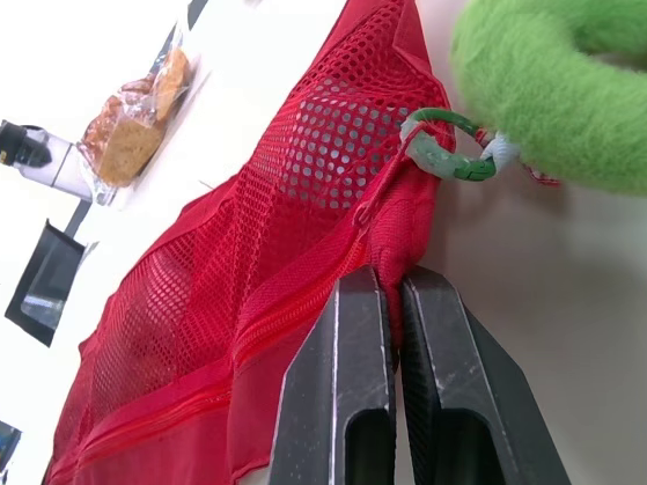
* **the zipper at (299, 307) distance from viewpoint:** 12.2 cm
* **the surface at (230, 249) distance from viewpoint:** 16.8 cm
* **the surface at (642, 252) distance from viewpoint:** 7.7 cm
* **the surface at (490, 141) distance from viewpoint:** 9.3 cm
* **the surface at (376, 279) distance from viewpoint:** 8.2 cm
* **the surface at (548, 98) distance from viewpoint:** 7.8 cm
